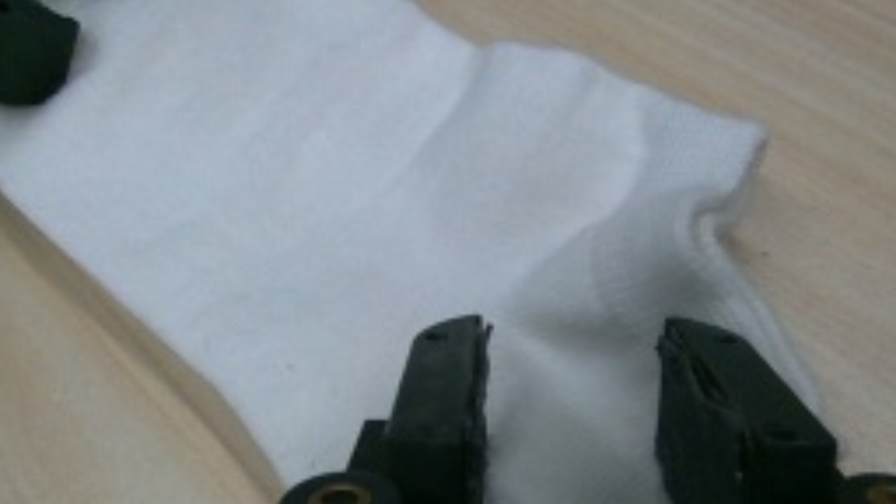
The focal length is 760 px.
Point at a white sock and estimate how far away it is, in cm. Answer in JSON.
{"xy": [320, 176], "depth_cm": 13.5}
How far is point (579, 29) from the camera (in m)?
0.157
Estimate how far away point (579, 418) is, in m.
0.097
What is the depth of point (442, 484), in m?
0.070
